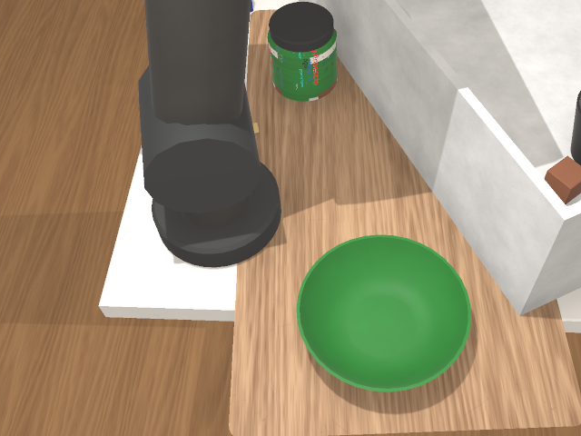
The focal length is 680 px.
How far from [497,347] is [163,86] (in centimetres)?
39.4

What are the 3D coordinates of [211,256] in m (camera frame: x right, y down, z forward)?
(-0.081, 0.040, 0.701)

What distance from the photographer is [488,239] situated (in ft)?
2.191

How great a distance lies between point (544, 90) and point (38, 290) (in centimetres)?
128.1

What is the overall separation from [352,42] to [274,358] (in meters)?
0.399

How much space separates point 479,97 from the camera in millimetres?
834

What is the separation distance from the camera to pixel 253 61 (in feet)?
2.957

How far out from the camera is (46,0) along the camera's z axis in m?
2.296

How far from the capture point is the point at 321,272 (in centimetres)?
67.4

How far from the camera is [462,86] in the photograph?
617 mm

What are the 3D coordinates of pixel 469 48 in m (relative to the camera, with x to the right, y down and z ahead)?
(0.238, -0.225, 0.885)

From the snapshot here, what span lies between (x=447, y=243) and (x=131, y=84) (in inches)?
60.20

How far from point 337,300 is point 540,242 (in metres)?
0.210

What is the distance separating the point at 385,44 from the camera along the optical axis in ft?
2.405

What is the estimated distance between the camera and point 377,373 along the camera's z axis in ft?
2.076

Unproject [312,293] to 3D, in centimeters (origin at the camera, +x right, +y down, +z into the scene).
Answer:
(2.2, 7.5, 66.5)

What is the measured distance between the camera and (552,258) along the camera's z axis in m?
0.580
